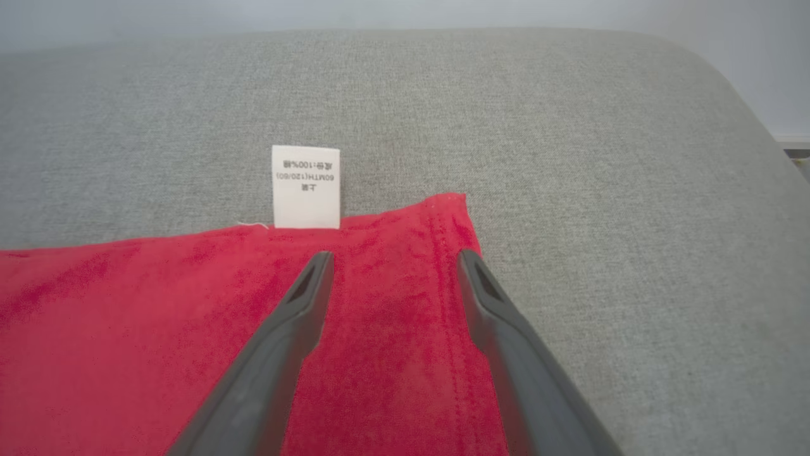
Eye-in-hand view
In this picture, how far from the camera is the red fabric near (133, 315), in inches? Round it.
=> Maybe 5in.
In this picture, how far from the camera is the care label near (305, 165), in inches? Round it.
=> Maybe 5in.
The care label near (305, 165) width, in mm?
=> Around 26mm across.
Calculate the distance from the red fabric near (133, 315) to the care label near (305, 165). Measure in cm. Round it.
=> Approximately 9cm.
